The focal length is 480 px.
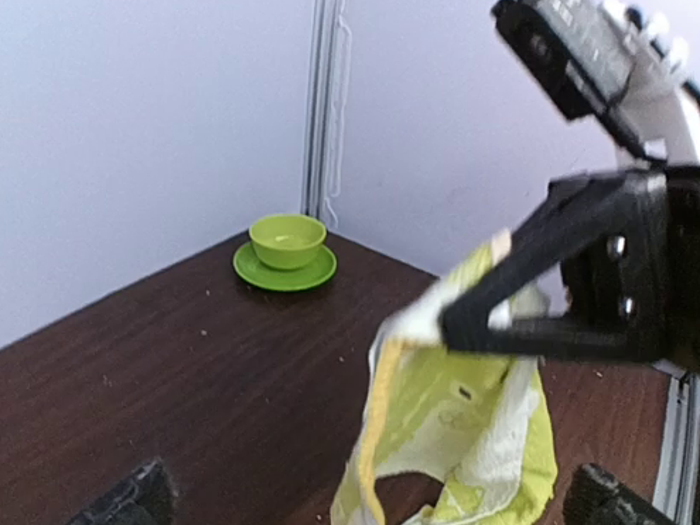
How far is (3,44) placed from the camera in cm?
37.3

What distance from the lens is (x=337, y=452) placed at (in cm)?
43.5

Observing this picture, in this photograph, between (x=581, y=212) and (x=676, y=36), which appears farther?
(x=676, y=36)

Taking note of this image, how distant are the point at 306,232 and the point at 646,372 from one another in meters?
0.544

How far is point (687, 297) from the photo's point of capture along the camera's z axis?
12.9cm

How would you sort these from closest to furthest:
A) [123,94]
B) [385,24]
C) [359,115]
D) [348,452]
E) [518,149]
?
[348,452] < [123,94] < [518,149] < [385,24] < [359,115]

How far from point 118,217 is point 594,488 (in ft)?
2.062

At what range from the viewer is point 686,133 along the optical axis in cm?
13.0

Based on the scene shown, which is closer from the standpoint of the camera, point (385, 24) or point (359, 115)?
point (385, 24)

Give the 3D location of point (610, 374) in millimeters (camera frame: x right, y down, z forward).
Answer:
(340, 149, 549)

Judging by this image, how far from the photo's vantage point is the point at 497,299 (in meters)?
0.147

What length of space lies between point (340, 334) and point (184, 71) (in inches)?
15.96

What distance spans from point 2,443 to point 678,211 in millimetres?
558

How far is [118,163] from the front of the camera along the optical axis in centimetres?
55.4

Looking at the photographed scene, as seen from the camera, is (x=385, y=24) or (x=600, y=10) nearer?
(x=600, y=10)

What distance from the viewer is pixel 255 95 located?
0.705 meters

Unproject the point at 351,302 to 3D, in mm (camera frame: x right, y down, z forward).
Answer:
(2, 54, 653)

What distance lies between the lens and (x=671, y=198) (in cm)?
13.3

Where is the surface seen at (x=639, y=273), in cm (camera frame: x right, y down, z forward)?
(9.4, 0.4, 13.5)

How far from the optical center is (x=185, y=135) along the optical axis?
2.058 ft

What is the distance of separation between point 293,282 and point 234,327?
0.123 meters

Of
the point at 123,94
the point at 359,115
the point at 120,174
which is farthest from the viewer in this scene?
the point at 359,115

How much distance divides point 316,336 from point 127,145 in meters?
0.345
